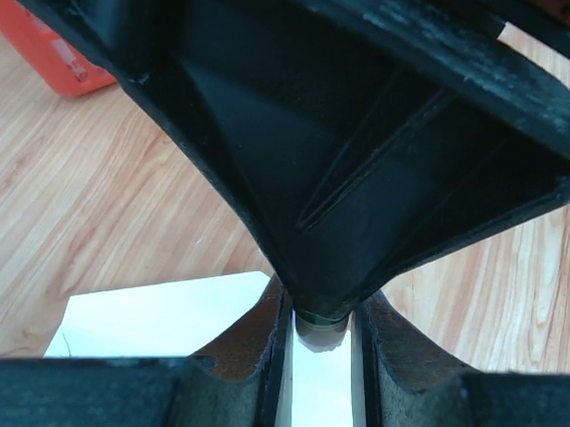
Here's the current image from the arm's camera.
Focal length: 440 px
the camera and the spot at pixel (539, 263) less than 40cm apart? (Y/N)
Y.

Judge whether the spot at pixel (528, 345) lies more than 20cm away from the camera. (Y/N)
Y.

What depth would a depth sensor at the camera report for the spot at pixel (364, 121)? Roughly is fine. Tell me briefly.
The spot at pixel (364, 121) sits about 7cm away.

